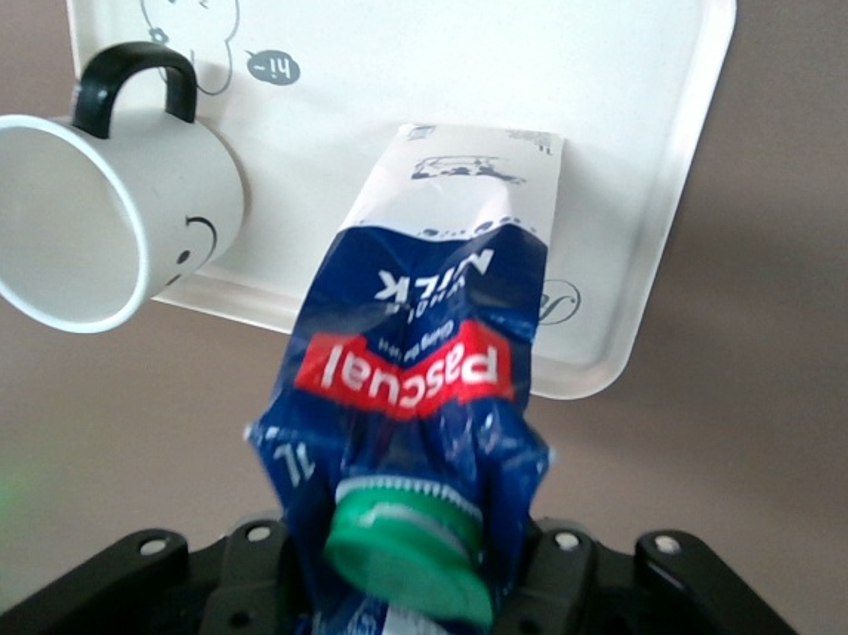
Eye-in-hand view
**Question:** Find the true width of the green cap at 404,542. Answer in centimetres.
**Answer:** about 2.9 centimetres

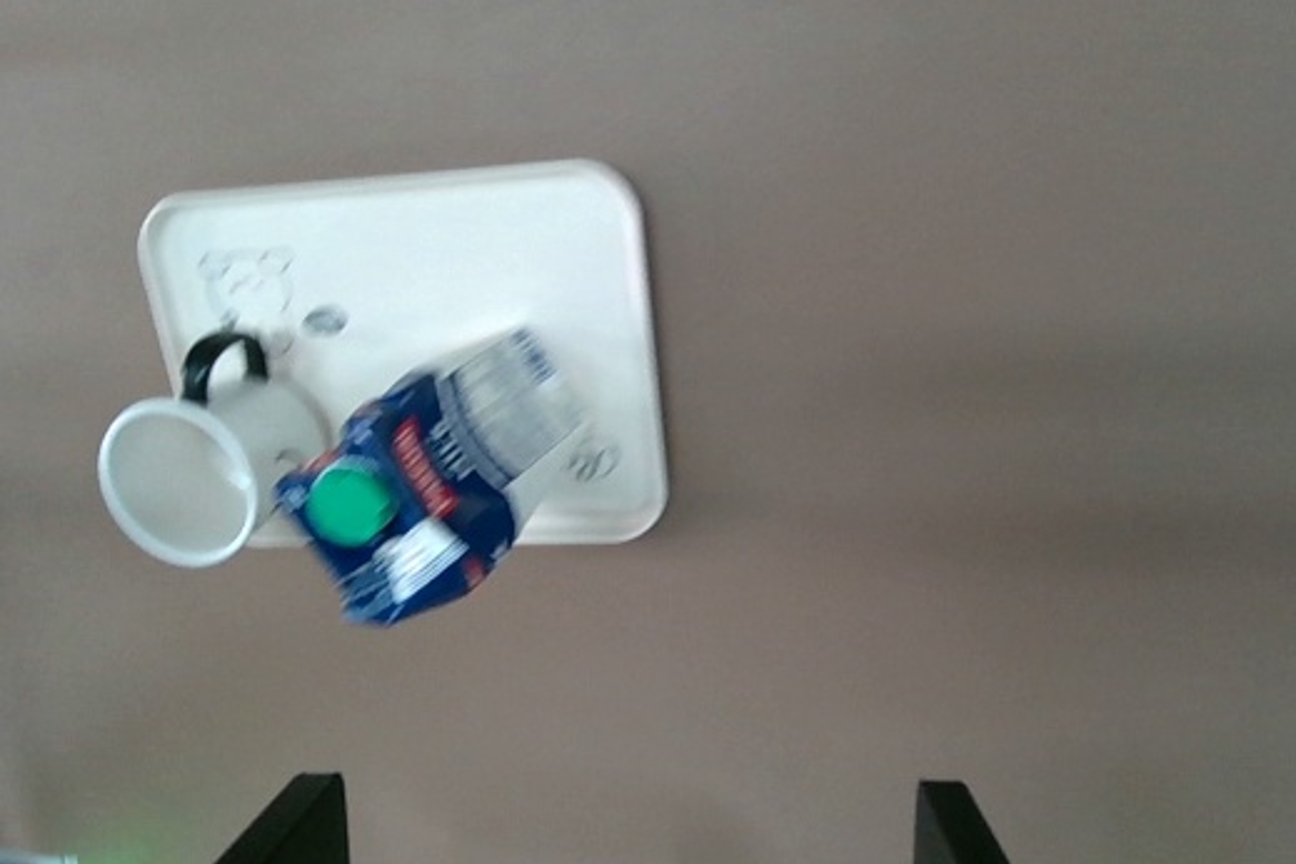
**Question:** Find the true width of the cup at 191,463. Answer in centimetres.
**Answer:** about 12.0 centimetres

